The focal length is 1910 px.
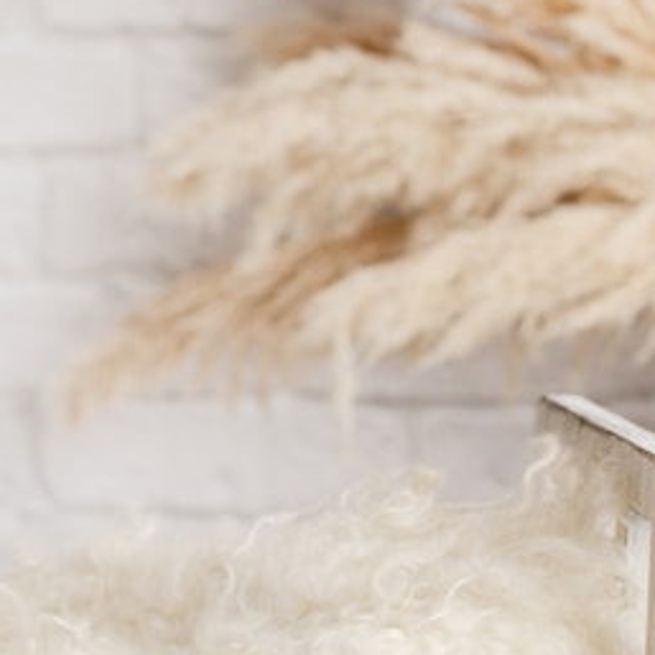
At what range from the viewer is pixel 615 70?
125 cm

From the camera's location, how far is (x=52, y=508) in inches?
53.6

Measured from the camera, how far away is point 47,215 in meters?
1.34

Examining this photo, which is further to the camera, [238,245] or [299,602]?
[238,245]

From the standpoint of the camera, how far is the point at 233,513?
138 centimetres

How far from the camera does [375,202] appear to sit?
1287mm

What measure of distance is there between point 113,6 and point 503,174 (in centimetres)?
30

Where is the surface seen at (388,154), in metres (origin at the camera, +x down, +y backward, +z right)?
(-0.11, -1.22, 0.04)

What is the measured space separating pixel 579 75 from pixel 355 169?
154mm

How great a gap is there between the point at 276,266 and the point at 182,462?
17 centimetres

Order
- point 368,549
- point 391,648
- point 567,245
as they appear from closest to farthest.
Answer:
point 391,648 → point 368,549 → point 567,245

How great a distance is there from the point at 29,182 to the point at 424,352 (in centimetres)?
30

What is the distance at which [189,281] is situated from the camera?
131 cm

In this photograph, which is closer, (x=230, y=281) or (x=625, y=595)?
(x=625, y=595)

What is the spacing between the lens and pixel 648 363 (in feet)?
4.54

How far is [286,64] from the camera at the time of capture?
4.16 feet

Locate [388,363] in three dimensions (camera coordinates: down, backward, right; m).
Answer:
(0.03, -1.37, 0.04)

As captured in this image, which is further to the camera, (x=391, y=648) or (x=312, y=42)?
(x=312, y=42)

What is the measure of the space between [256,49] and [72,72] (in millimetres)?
133

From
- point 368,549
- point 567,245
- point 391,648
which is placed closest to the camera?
point 391,648

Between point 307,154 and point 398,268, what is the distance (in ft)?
0.33

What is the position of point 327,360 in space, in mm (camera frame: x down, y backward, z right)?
(24, -1346, 0)

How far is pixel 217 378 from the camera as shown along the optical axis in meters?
1.36
